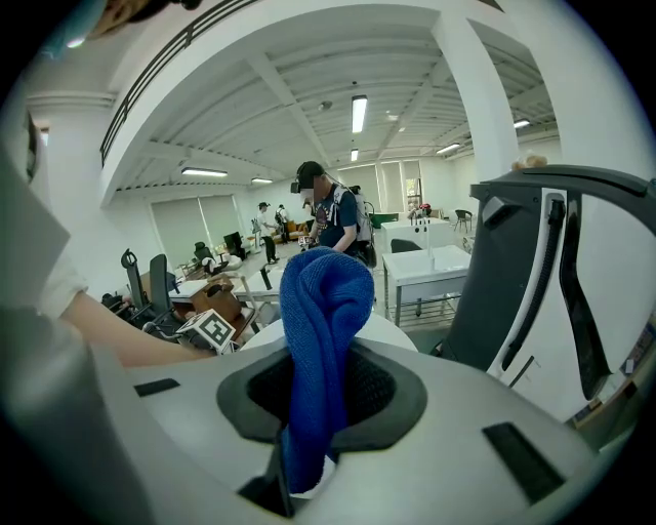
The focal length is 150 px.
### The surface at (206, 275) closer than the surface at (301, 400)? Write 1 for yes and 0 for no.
0

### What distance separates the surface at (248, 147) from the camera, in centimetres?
267 cm

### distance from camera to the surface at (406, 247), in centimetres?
146 cm

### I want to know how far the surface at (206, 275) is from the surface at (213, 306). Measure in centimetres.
340 cm

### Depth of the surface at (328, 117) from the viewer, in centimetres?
222 cm

